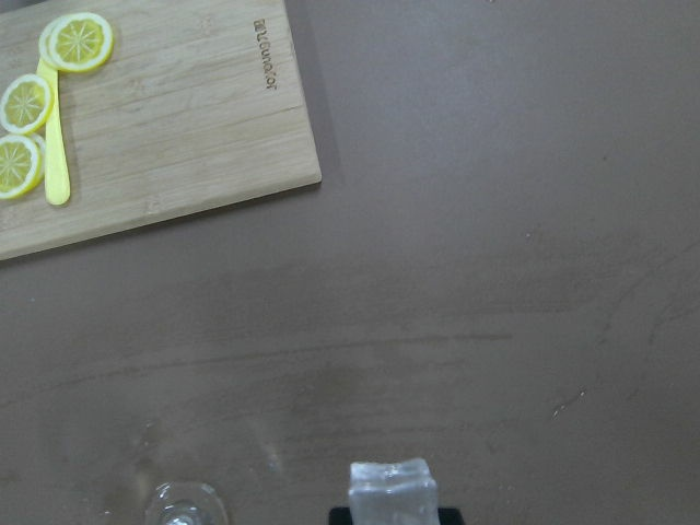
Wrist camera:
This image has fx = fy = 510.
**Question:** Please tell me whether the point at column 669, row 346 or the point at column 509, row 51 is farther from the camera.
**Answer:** the point at column 509, row 51

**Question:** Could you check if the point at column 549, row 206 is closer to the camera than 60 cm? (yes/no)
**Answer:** yes

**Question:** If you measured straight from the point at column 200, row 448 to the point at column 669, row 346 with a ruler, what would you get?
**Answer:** 36.5 cm

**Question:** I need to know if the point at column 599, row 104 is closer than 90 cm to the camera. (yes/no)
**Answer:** yes

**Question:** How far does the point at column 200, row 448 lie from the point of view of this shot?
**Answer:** 40.0 cm

